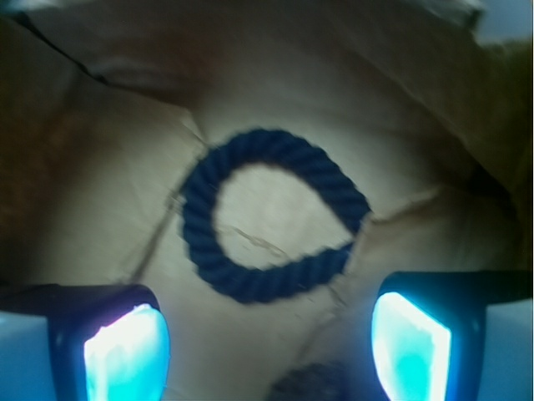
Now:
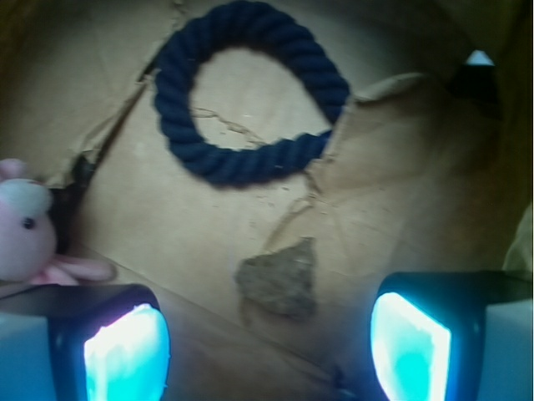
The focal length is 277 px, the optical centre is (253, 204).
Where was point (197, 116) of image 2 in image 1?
[221, 233]
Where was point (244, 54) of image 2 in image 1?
[262, 171]
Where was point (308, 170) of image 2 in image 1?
[331, 285]
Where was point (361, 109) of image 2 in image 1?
[379, 226]
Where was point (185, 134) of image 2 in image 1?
[211, 259]
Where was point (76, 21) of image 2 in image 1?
[106, 149]
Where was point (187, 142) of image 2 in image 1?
[213, 266]
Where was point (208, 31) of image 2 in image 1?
[225, 158]
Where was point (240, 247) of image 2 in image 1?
[272, 362]
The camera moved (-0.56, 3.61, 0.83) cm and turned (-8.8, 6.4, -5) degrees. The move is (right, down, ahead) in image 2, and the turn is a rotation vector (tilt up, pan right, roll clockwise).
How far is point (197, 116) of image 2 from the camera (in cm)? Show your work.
In image 1: (221, 233)
Lens distortion: small
Without the rotation = (221, 233) rotated by (8.8, -6.4, 5) degrees = (189, 186)
Parallax in y = 186 − 116 = 70 px
Pixels from centre = 186 − 204 = -18 px
Depth = (focal length × move down − pixels from centre × move ahead) ÷ parallax = (277 × 3.61 − (-18) × 0.83) ÷ 70 = (999.97 − (-14.94)) ÷ 70 = 1014.91 ÷ 70 = 14.5 cm
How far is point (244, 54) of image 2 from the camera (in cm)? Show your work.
In image 1: (262, 171)
Lens distortion: small
Without the rotation = (262, 171) rotated by (8.8, -6.4, 5) degrees = (236, 126)
Parallax in y = 126 − 54 = 72 px
Pixels from centre = 126 − 204 = -78 px
Depth = (focal length × move down − pixels from centre × move ahead) ÷ parallax = (277 × 3.61 − (-78) × 0.83) ÷ 72 = (999.97 − (-64.74)) ÷ 72 = 1064.71 ÷ 72 = 14.8 cm
